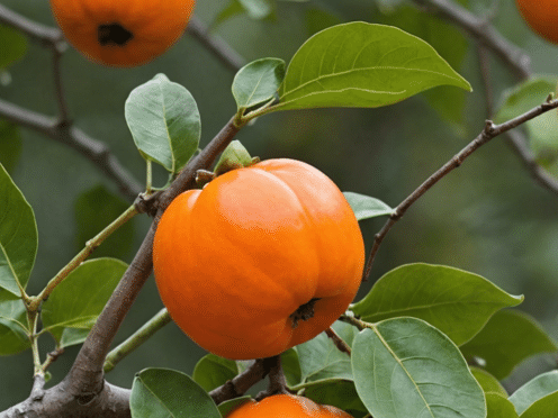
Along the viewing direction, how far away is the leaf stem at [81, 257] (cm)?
Around 46.3 cm
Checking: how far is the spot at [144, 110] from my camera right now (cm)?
Around 46.1 cm
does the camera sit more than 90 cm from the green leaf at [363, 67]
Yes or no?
No
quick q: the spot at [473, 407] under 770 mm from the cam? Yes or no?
Yes
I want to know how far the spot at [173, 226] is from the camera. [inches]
Around 16.2 in
